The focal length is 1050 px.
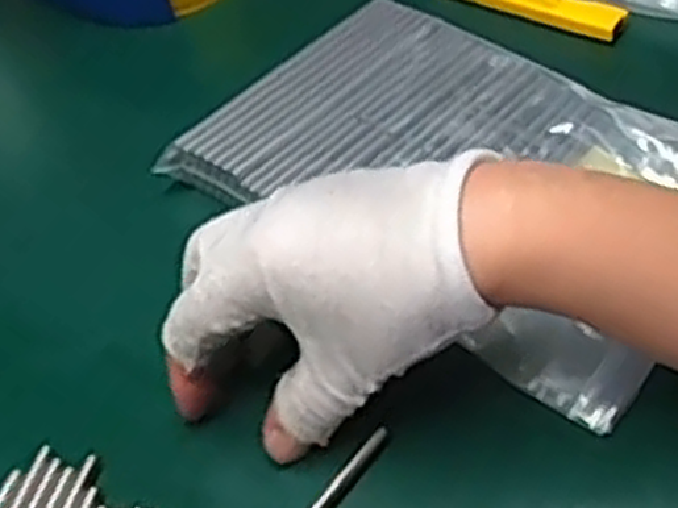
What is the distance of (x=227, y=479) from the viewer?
393 mm

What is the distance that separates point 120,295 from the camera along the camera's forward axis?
0.46 m

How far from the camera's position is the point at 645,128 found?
461mm

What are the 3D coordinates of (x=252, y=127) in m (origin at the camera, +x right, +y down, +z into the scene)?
(-0.038, -0.058, 0.489)

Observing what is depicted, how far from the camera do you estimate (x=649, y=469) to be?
1.165 feet

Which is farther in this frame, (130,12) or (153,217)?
(130,12)

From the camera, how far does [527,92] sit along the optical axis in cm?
48.0

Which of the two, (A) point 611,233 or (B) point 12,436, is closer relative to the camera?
(A) point 611,233

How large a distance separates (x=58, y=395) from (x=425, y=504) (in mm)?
149

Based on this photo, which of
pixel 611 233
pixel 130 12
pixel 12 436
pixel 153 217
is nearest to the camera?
pixel 611 233

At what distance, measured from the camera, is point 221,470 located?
15.59 inches

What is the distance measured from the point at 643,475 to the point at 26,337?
0.25 meters

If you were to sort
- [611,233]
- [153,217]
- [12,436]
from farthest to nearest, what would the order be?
[153,217]
[12,436]
[611,233]

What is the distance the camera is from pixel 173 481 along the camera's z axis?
0.40 m

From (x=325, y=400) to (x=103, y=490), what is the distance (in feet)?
0.28

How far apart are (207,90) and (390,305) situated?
270 mm

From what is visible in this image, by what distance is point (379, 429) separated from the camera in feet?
1.27

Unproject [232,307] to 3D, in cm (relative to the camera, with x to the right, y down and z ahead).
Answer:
(-3.4, 1.7, 36.9)

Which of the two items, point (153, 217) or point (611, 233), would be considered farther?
point (153, 217)

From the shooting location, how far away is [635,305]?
0.33 metres

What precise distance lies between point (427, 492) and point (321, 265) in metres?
0.09

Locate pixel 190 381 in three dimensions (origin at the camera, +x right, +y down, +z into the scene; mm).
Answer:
(-50, 44, 397)

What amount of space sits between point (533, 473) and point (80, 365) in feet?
0.59
